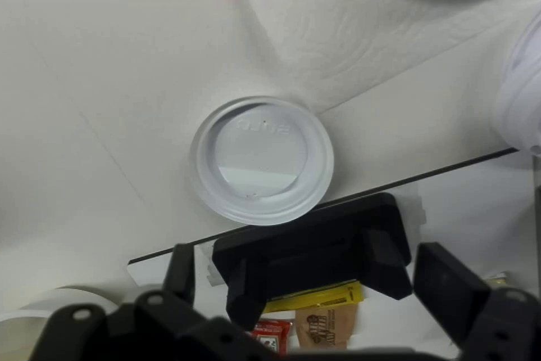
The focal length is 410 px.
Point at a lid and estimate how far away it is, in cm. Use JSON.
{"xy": [260, 160], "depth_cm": 27.5}
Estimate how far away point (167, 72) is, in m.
0.25
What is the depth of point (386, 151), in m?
0.27
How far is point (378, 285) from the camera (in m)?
0.25
